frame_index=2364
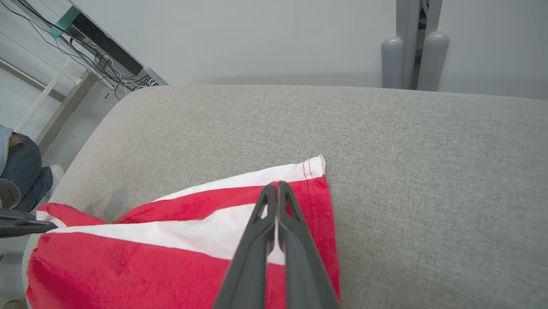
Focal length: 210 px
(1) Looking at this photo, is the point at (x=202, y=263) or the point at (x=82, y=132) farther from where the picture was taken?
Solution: The point at (x=82, y=132) is further away.
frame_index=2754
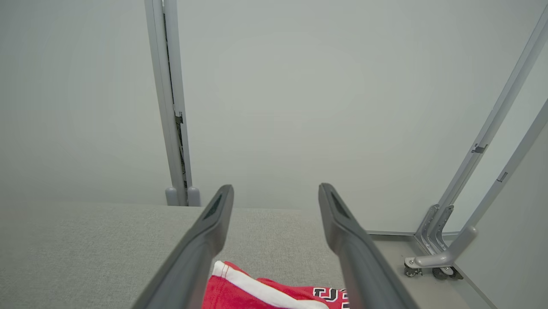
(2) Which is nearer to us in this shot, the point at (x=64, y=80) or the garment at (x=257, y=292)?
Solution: the garment at (x=257, y=292)
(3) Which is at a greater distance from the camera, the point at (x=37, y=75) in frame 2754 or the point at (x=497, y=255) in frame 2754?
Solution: Looks like the point at (x=497, y=255) in frame 2754.
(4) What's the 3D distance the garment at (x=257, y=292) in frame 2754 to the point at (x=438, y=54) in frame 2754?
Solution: ~73.7 centimeters
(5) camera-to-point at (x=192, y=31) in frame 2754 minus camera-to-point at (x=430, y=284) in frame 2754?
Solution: Just about -24.8 centimeters.
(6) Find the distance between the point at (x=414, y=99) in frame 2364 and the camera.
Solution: It's roughly 19.6 centimeters from the lens.
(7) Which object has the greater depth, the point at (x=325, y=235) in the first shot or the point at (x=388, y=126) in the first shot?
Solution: Looks like the point at (x=388, y=126) in the first shot.
